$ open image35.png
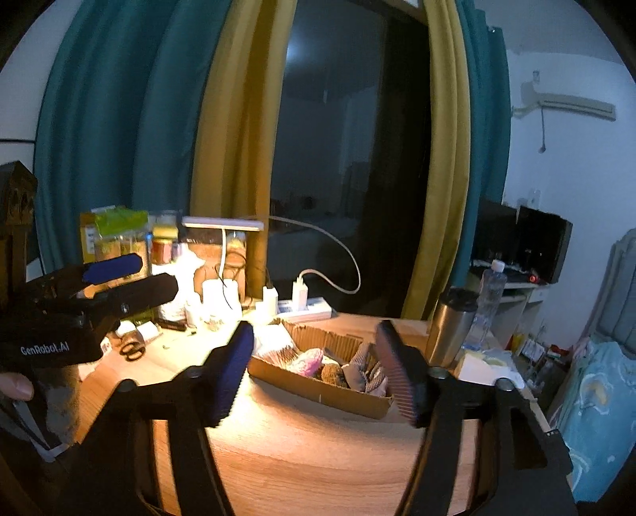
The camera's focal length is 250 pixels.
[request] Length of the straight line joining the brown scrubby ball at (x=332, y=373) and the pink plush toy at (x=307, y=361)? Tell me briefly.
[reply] Estimated: 4.7 cm.
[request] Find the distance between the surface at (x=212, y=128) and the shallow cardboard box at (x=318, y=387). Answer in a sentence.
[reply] It's about 67.0 cm.
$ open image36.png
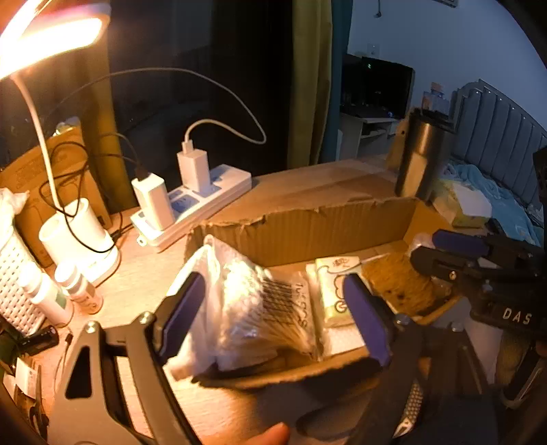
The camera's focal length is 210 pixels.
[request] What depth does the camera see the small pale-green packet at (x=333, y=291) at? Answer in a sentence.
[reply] Its depth is about 16.3 cm.
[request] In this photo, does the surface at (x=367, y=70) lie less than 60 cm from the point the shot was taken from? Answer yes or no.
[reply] No
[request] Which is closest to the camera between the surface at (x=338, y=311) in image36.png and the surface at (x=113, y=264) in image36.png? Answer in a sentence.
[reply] Pretty sure it's the surface at (x=338, y=311) in image36.png.
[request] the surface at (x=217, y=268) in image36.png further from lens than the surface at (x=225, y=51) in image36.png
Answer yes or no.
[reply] No
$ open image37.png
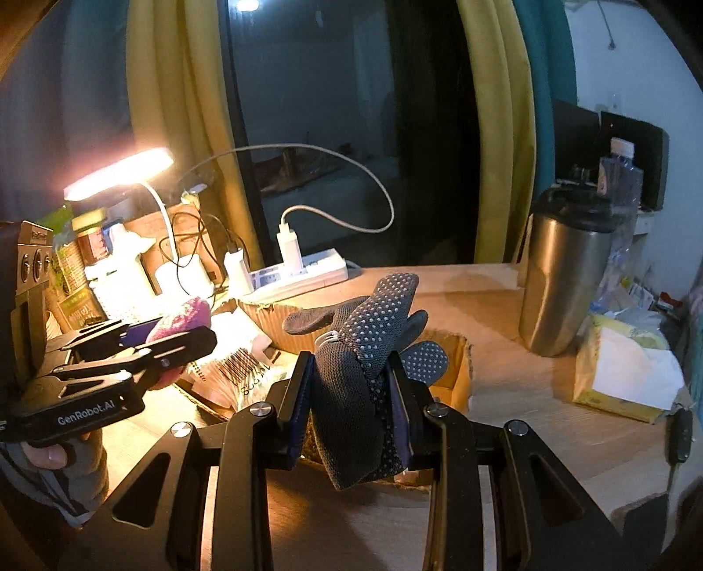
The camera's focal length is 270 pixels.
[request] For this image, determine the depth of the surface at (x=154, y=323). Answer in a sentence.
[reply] I'd say 15.8 cm.
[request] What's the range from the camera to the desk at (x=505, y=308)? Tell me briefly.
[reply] 30.9 cm or so.
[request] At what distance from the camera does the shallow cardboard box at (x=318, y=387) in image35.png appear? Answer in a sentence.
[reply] Its depth is about 33.9 cm.
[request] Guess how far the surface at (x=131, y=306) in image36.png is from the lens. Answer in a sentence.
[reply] The depth is 17.0 cm.
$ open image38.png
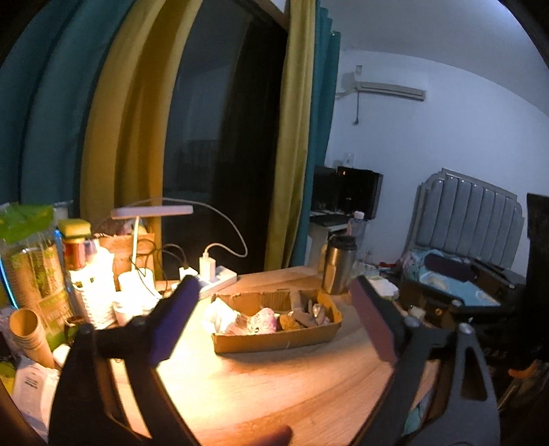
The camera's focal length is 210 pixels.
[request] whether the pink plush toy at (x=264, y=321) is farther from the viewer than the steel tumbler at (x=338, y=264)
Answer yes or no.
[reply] No
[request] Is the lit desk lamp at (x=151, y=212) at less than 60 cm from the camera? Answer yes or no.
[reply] Yes
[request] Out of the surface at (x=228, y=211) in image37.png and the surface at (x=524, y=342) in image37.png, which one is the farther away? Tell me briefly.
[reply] The surface at (x=228, y=211) in image37.png, I'd say.
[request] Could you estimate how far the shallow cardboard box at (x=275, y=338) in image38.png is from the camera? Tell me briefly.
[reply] 34.0 cm from the camera.
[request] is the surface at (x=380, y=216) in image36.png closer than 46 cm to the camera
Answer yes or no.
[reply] Yes
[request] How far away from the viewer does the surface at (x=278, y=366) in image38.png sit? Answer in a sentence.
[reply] That's 32.5 cm.
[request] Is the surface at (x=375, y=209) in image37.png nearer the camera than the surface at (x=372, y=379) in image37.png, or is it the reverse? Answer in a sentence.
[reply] The surface at (x=372, y=379) in image37.png sits closer.
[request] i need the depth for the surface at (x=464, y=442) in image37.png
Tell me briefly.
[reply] Estimated at 6.0 cm.
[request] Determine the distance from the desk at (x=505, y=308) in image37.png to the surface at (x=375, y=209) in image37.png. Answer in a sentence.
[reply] That's roughly 56.7 cm.
